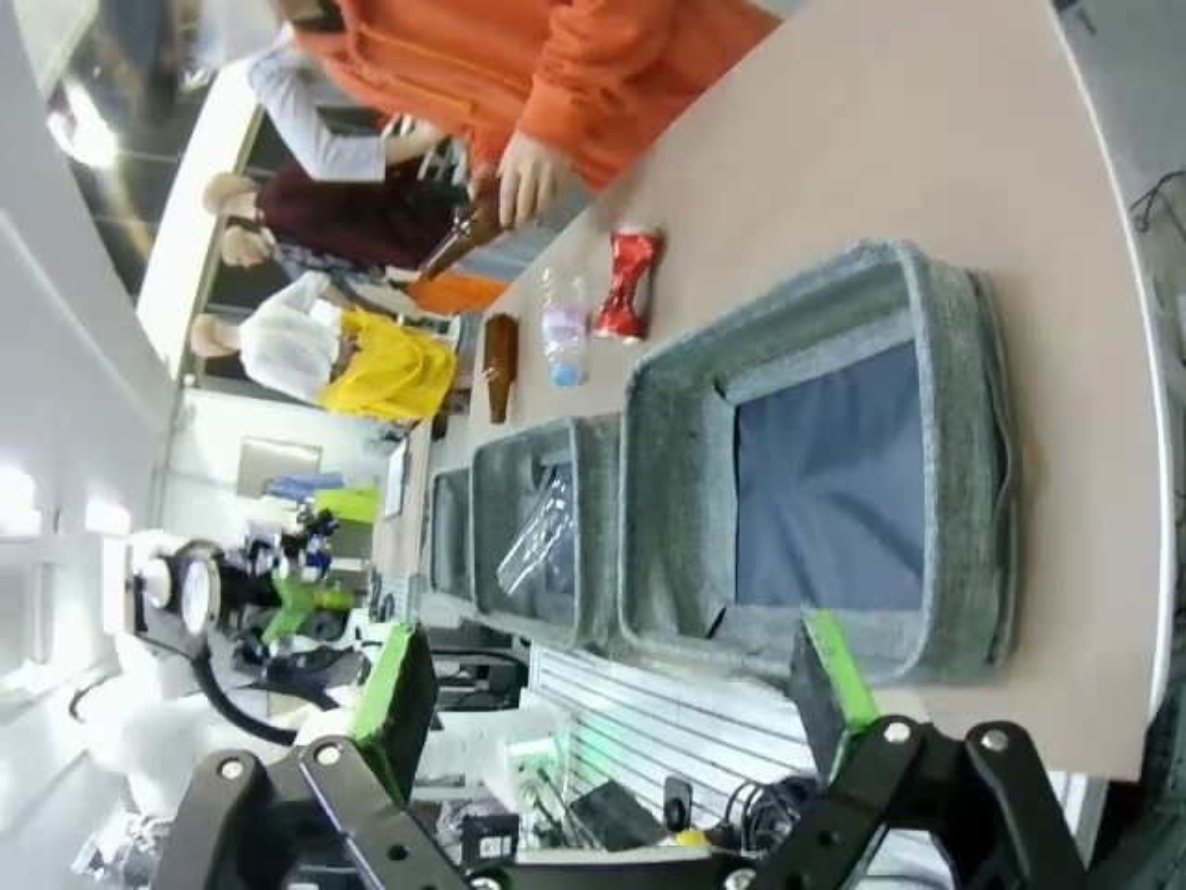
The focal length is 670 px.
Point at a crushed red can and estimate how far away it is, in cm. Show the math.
Pixel: (636, 245)
Edge pixels: (618, 338), (640, 229)
Apparent size = sqrt((640 - 618)^2 + (338 - 229)^2) = 111 px
Actual size ≈ 11.8 cm
Depth = focal length * actual size / apparent size = 670 * 11.8 / 111 = 71.2 cm
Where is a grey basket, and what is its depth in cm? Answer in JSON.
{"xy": [879, 297], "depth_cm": 37.5}
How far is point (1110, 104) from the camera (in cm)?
25.0
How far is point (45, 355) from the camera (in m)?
2.46
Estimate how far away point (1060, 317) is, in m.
0.29
